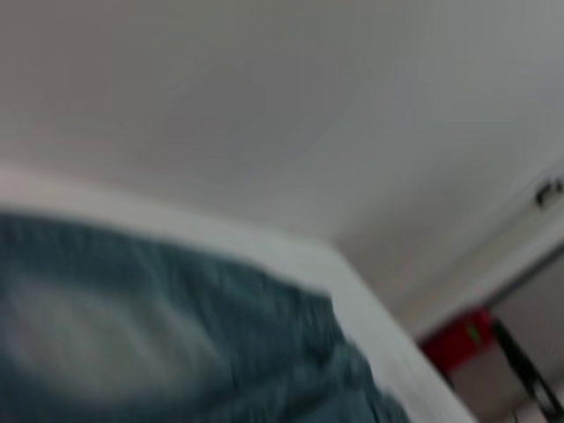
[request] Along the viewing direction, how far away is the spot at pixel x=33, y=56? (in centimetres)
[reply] 35.9 centimetres
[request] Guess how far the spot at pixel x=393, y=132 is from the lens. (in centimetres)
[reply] 69.2 centimetres
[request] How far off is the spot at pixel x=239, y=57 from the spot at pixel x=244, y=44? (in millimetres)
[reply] 13 millimetres
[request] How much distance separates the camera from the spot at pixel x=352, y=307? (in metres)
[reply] 0.769 metres
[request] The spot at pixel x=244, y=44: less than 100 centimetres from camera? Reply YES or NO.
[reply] YES
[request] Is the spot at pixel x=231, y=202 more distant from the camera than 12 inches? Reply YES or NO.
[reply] YES
